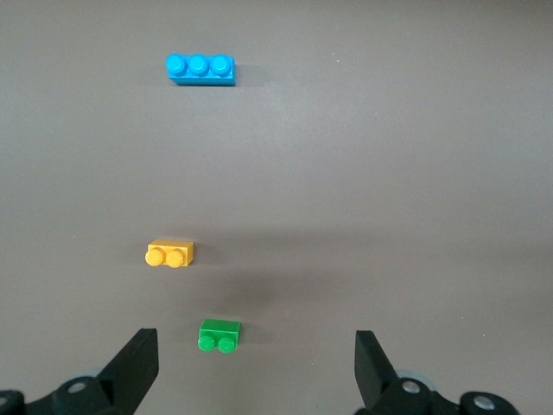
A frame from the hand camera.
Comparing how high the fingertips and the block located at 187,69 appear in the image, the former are lower.
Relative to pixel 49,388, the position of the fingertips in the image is higher.
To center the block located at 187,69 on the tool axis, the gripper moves 0.122 m left and 0.236 m up.
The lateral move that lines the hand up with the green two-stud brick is 0.090 m left.
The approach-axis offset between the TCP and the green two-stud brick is 0.365 m.
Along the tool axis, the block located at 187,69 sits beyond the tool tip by 0.332 m.
